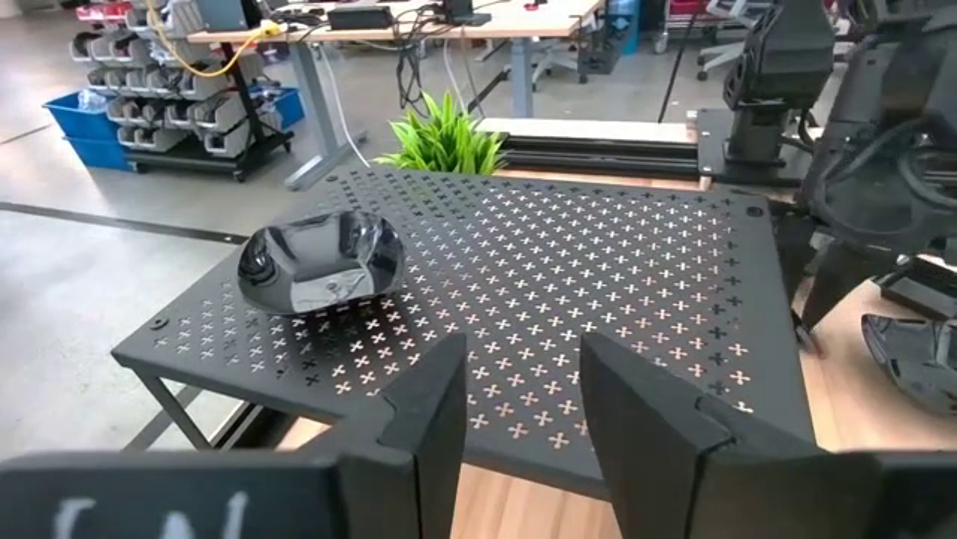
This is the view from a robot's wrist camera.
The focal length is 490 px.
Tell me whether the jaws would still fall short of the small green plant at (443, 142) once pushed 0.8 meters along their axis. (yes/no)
no
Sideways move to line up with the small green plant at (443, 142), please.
0.046 meters to the left
